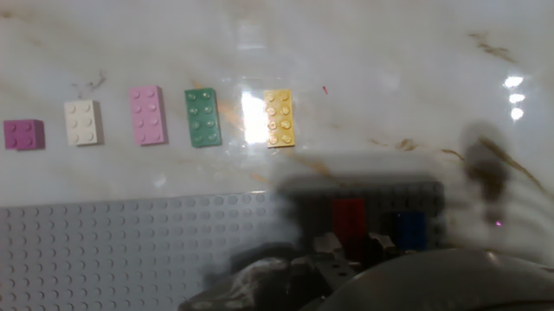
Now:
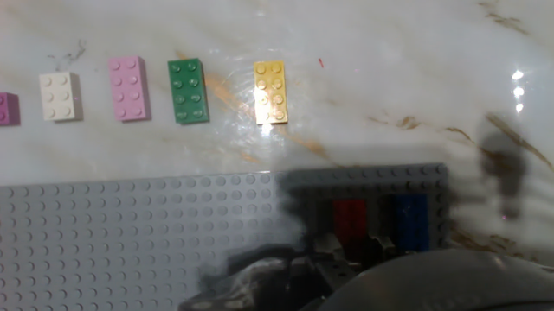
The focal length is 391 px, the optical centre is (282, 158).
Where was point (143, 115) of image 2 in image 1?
[161, 139]
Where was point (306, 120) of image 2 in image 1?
[312, 143]
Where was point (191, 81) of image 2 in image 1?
[206, 109]
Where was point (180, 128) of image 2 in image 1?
[195, 150]
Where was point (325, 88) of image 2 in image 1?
[328, 113]
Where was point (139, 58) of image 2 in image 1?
[158, 87]
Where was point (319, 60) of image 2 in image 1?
[324, 87]
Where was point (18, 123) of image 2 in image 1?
[43, 147]
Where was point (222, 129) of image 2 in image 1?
[233, 151]
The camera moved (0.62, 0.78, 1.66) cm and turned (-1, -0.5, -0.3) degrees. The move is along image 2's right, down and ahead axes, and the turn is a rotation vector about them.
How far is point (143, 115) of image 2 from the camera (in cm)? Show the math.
In image 1: (161, 139)
Lens distortion: small
Corrected for the turn = (161, 139) rotated by (1, 0.5, 0.3) degrees = (165, 132)
Disparity in x = 165 - 143 = 22 px
Pixels from centre = 165 - 282 = -117 px
Depth = (focal length × move right - pixels from centre × move ahead) / disparity = (391 × 0.62 - (-117) × 1.66) / 22 = (242.42 - (-194.22)) / 22 = 436.64 / 22 = 19.8 cm
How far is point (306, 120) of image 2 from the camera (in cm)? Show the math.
In image 1: (312, 143)
Lens distortion: small
Corrected for the turn = (312, 143) rotated by (1, 0.5, 0.3) degrees = (316, 136)
Disparity in y = 136 - 120 = 16 px
Pixels from centre = 136 - 158 = -22 px
Depth = (focal length × move down - pixels from centre × move ahead) / disparity = (391 × 0.78 - (-22) × 1.66) / 16 = (304.98 - (-36.52)) / 16 = 341.5 / 16 = 21.3 cm
